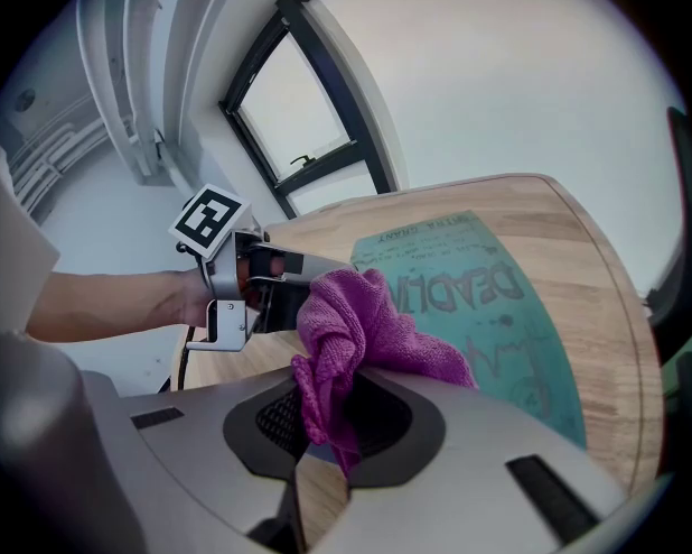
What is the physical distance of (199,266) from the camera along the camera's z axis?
125mm

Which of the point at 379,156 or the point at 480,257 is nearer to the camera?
the point at 480,257

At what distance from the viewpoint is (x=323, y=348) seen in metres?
0.09

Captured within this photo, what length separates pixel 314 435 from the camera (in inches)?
2.57

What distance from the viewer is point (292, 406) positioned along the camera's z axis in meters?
0.07

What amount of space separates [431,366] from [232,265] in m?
0.16

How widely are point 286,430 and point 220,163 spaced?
4.885ft

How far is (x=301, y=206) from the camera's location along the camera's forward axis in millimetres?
1281

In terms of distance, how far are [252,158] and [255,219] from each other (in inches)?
18.89

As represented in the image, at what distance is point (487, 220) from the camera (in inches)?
8.36

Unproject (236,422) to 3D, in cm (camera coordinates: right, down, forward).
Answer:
(-3.8, 5.0, 4.1)

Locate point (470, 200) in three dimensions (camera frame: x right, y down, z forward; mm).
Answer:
(245, -151, 273)

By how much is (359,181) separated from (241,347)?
93.5 cm

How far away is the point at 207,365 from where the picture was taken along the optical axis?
0.792 ft

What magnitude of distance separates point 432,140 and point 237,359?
0.96 metres

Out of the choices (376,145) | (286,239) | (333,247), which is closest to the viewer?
(333,247)

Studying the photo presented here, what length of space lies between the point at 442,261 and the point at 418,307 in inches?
2.29

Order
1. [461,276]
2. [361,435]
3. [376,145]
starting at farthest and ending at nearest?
[376,145] > [461,276] > [361,435]

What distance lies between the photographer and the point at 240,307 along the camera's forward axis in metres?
0.14

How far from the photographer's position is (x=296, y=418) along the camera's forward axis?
0.239ft

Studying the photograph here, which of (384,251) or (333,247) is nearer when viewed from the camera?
(384,251)

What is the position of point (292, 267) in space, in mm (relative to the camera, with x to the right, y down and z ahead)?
(-49, -9, 150)
